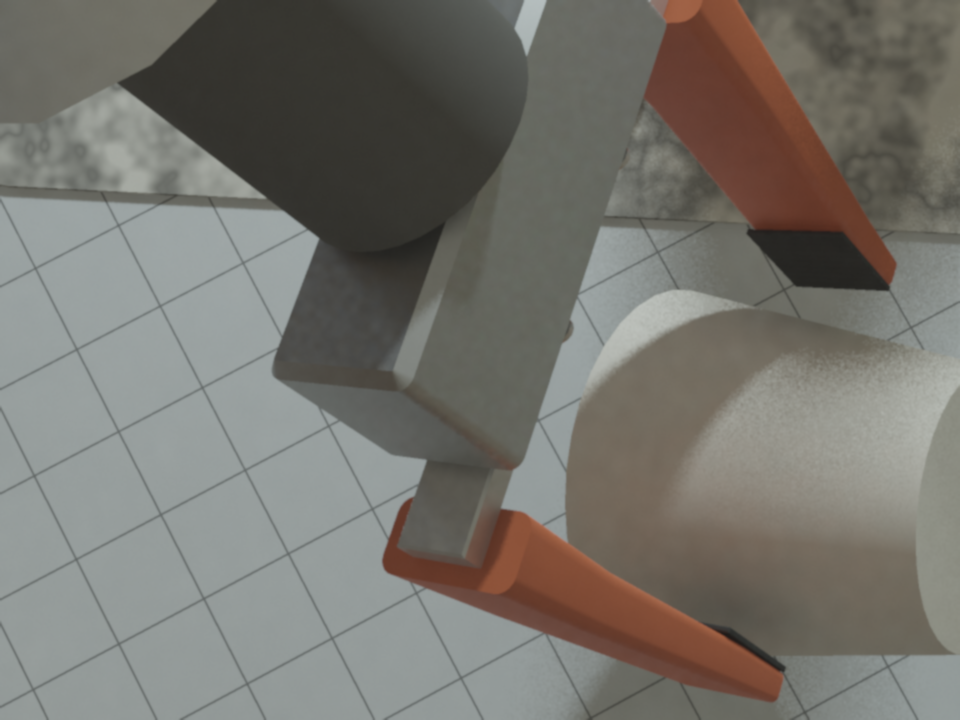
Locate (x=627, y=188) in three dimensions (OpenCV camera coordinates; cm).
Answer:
(4.0, -4.7, 50.8)

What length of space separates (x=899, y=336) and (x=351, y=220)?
258 millimetres

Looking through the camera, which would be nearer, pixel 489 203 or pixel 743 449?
pixel 489 203

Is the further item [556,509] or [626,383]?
[556,509]

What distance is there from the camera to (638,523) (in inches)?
15.84

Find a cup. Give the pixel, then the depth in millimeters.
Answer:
[774,477], 387 millimeters

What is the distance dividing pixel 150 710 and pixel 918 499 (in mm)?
222

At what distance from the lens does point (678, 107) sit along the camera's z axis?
0.375 meters

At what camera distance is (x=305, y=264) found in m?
0.508

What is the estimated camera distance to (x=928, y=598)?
1.243 ft

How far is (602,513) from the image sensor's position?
0.406 metres

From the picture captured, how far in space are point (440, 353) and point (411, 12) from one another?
0.177 ft

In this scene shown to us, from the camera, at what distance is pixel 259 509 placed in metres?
0.499

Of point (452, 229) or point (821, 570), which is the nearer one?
point (452, 229)

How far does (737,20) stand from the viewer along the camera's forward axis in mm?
353

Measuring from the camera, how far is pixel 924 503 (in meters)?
0.374

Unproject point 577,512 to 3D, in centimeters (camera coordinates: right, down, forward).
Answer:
(2.2, 3.4, 40.9)

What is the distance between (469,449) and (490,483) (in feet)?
0.040
